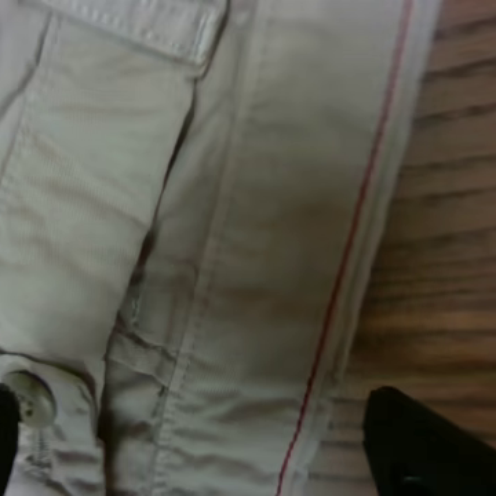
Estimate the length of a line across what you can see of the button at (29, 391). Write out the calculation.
Actual span: about 1.8 cm
Opposite edges: (20, 372), (45, 426)
Span in the image = sqrt((45 - 20)^2 + (426 - 372)^2) = 60 px
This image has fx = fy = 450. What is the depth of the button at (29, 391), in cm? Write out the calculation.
Depth = focal length * actual span / span in the image = 450 * 1.8 / 60 = 13.5 cm
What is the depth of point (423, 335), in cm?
11.0
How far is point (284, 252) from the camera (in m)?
0.11
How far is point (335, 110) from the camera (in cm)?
10.6
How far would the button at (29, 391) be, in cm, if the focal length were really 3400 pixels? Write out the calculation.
Depth = focal length * actual span / span in the image = 3400 * 1.8 / 60 = 102.0 cm
